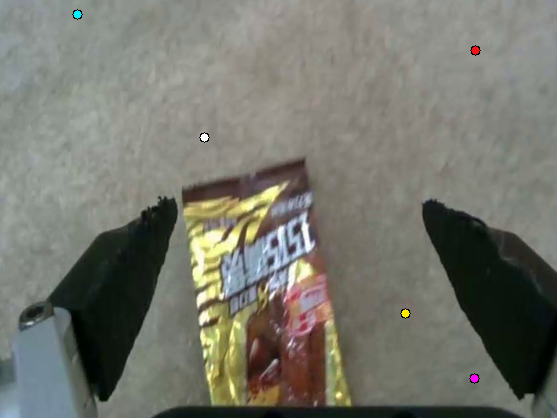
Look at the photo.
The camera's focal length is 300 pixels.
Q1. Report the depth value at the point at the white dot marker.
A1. 22.1 cm

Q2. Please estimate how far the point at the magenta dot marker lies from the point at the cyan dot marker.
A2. 35.8 cm

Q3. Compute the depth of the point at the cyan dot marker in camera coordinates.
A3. 25.8 cm

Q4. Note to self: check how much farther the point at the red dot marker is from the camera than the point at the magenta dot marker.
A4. 5.9 cm

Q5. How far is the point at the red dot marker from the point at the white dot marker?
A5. 21.3 cm

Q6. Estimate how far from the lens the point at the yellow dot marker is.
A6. 18.5 cm

